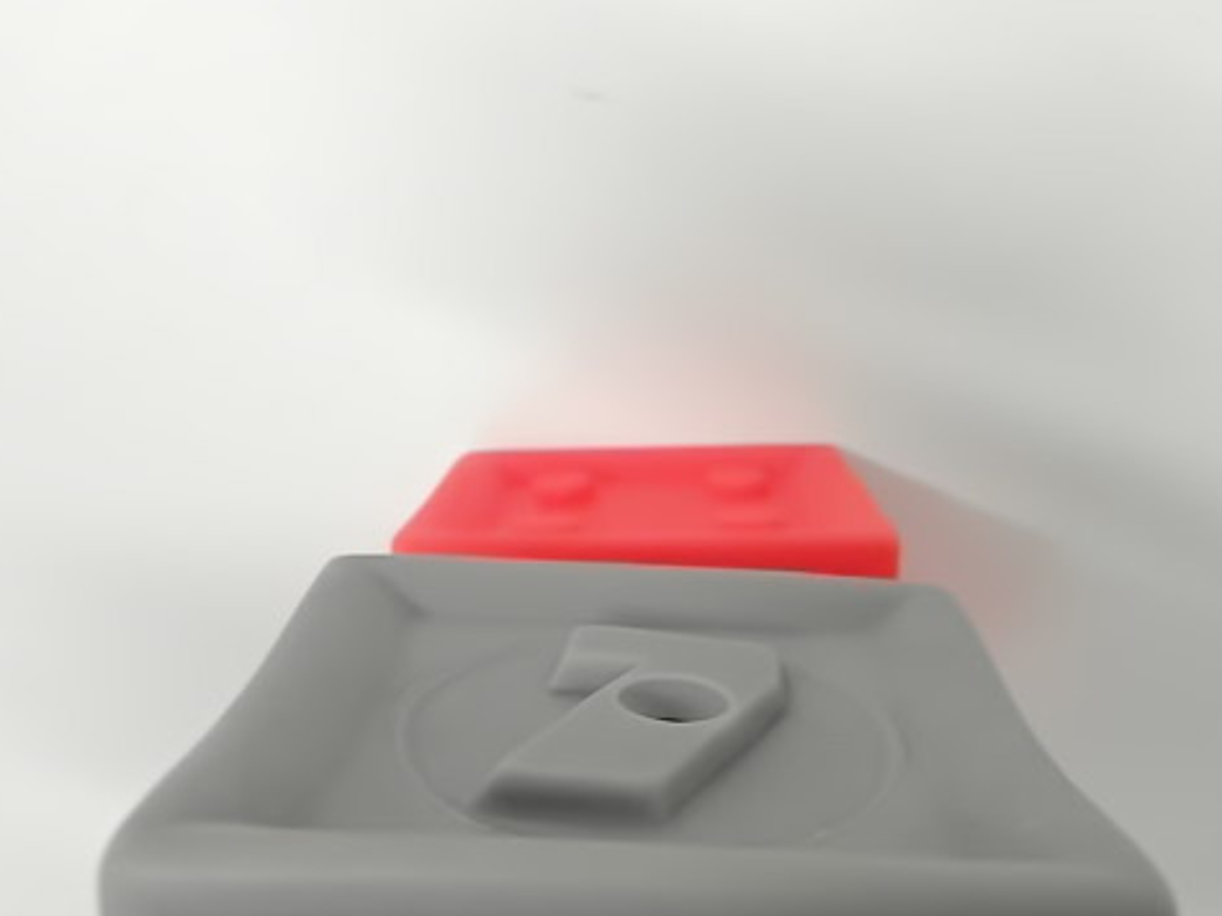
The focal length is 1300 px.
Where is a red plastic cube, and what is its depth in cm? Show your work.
Pixel: (729, 508)
Opposite edges: (435, 490), (880, 512)
Apparent span = sqrt((880 - 435)**2 + (512 - 490)**2) = 446 px
Actual span ~ 5.4 cm
Depth = focal length * actual span / apparent span = 1300 * 5.4 / 446 = 15.7 cm
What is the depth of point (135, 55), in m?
0.17
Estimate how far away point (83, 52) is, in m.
0.17
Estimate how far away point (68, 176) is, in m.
0.17
